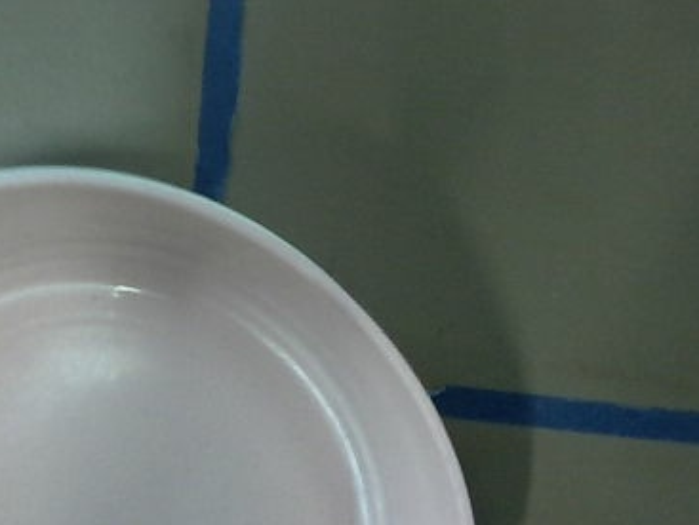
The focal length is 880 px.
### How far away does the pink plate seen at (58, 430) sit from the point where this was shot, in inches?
Around 9.8 inches.

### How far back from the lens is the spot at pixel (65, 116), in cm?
It's roughly 23.8 centimeters from the lens.

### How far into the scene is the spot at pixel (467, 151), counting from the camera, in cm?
About 24.1 centimeters.

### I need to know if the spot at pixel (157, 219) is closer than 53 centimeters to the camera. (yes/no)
yes

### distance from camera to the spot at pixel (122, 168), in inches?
9.5 inches or so.

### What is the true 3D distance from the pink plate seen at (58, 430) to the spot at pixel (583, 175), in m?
Roughly 0.163 meters in a straight line.

